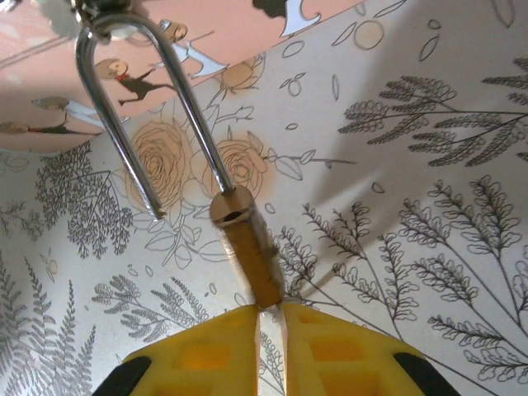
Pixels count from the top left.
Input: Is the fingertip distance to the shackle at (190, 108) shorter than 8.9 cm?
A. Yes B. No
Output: A.
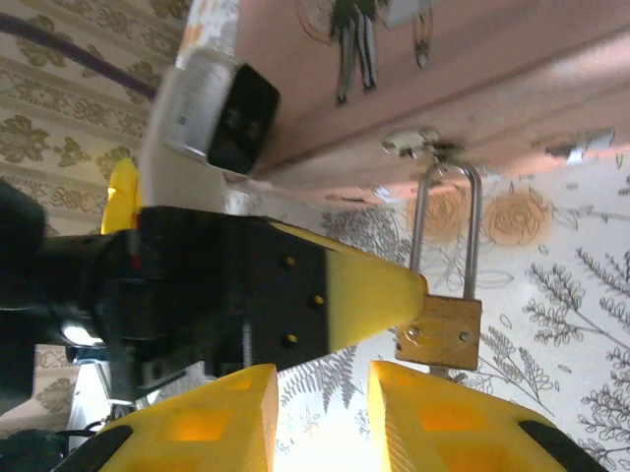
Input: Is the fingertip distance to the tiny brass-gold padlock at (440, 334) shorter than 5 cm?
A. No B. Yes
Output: A.
